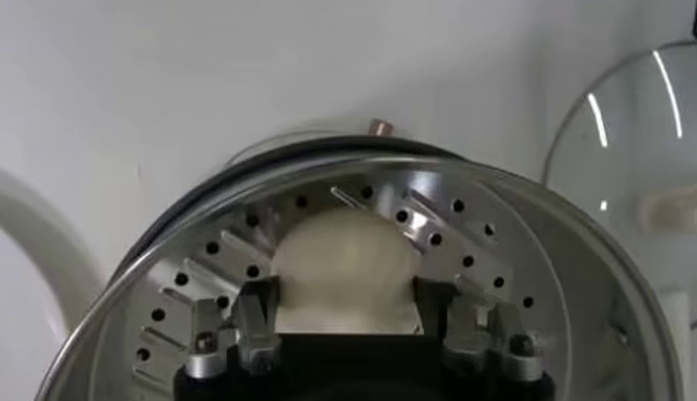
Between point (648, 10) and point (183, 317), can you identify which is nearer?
point (183, 317)

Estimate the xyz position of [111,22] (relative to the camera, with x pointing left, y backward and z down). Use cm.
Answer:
(17.9, -34.1, -13.4)

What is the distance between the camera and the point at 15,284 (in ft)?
1.12

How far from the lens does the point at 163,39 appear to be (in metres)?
0.35

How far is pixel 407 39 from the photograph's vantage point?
0.39 m

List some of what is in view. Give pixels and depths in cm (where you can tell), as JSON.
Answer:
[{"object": "perforated tray", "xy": [508, 263], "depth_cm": 28.8}, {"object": "cream baozi", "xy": [346, 254]}]

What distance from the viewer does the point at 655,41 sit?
445mm

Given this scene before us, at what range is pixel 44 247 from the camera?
1.187 ft

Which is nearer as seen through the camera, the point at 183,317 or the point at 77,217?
the point at 183,317

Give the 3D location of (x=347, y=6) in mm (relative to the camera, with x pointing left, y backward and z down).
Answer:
(1, -378, -157)

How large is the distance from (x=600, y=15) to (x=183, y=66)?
0.37 metres

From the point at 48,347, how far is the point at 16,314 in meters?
0.04

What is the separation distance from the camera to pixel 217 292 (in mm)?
251

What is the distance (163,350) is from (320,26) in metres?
0.26

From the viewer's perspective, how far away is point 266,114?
380mm

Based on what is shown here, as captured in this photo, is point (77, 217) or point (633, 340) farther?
point (77, 217)

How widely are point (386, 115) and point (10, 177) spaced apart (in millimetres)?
300

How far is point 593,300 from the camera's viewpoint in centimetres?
27.4
